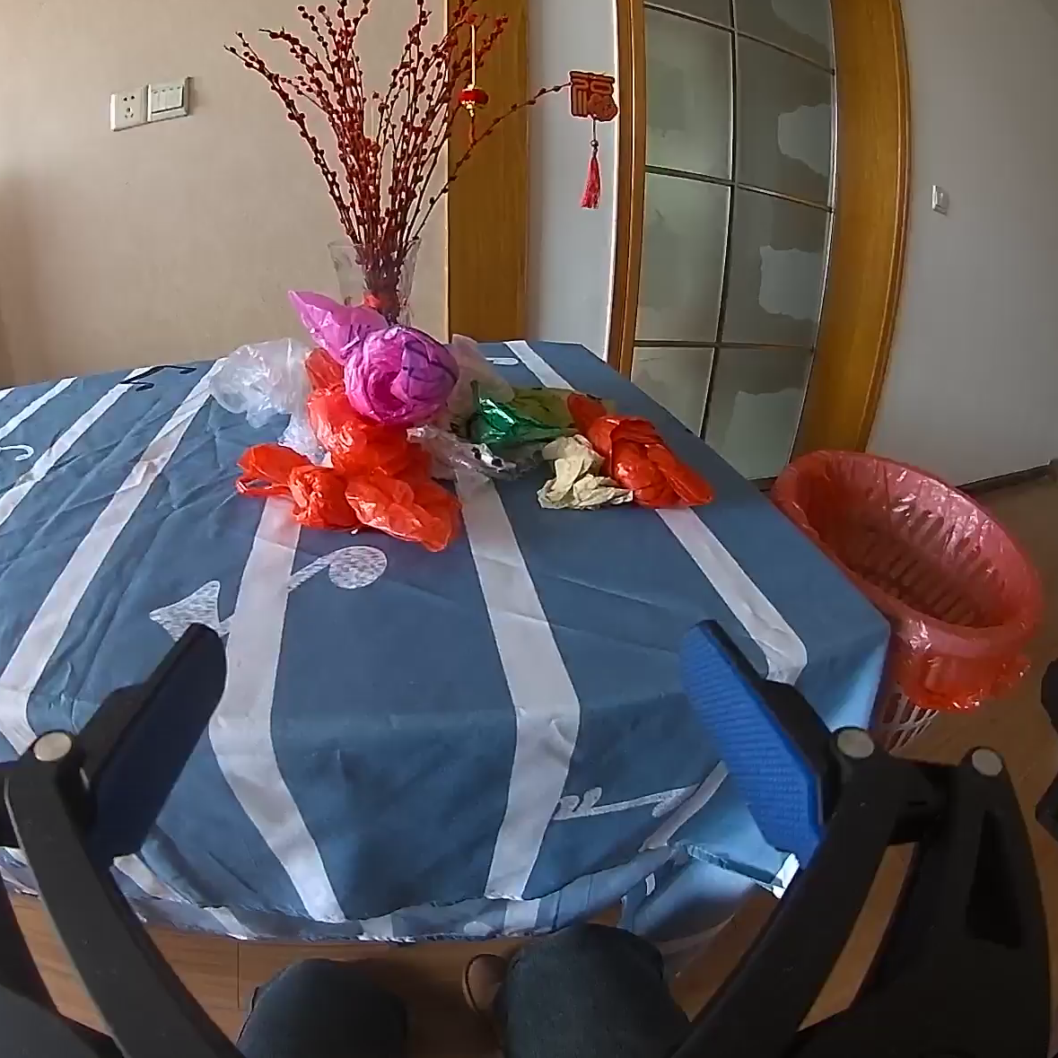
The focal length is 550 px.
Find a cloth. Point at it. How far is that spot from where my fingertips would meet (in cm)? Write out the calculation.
Where the fingertips would meet: pixel (453, 621), depth ≈ 13.1 cm
Cloth: pixel (575, 485), depth ≈ 35.4 cm
Ahead = object depth - fingertip depth = 35.4 - 13.1 = 22.3 cm
Right of the fingertips ≈ 7.9 cm
Down from the fingertips ≈ -3.0 cm
Distance = √(ahead² + right² + down²) = √(22.3² + 7.9² + (-3.0)²) = 23.8 cm
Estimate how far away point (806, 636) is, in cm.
24.3
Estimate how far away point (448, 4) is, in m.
0.771
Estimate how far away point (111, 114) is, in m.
0.759
